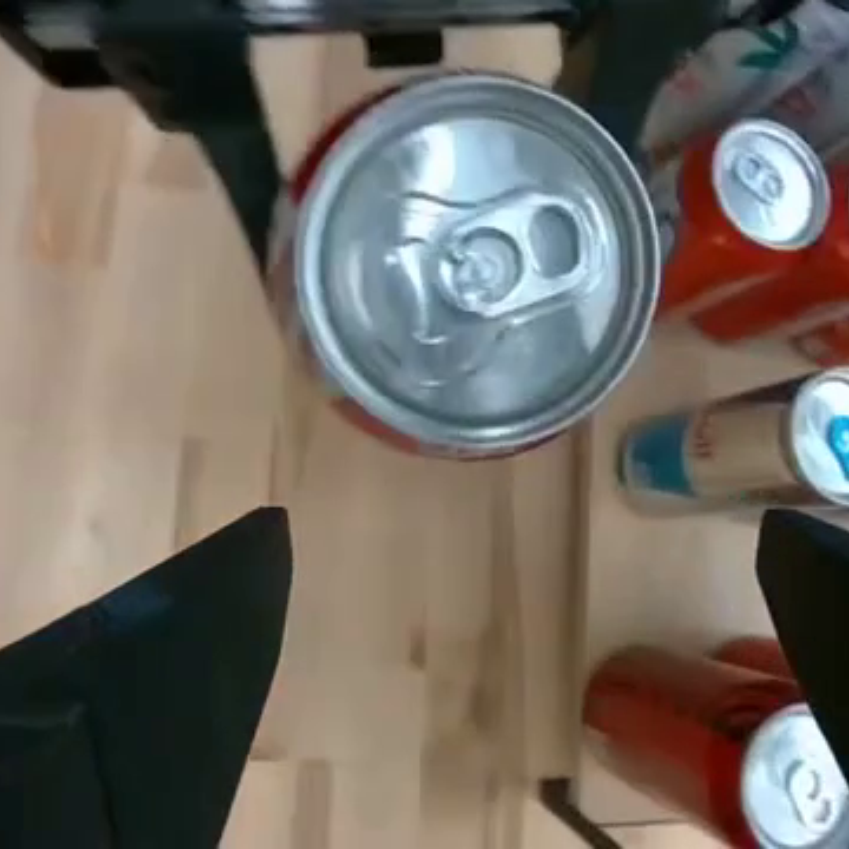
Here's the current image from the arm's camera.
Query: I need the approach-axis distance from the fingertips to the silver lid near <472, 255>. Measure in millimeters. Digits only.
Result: 26
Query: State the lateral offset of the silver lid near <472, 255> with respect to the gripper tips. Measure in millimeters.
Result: left 11
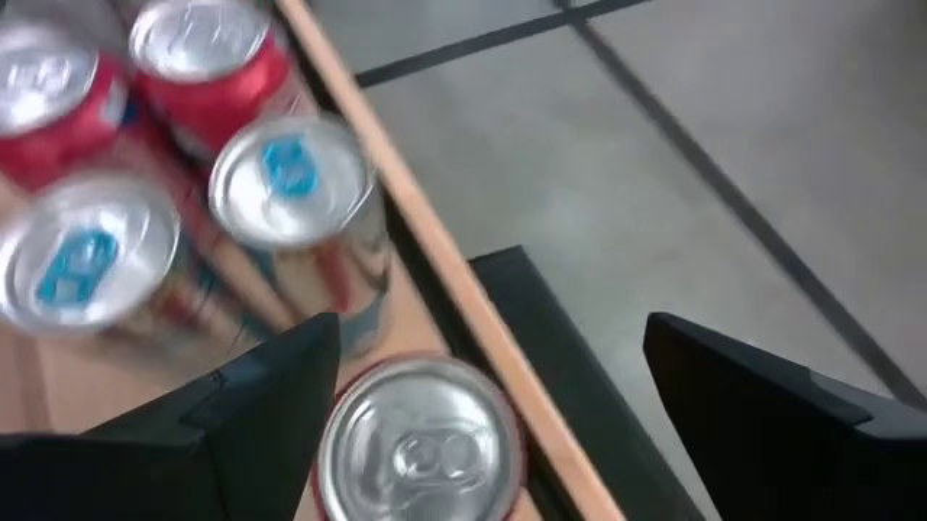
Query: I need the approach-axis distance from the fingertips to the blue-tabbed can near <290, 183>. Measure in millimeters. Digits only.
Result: 53
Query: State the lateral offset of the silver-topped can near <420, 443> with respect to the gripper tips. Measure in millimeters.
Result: left 21
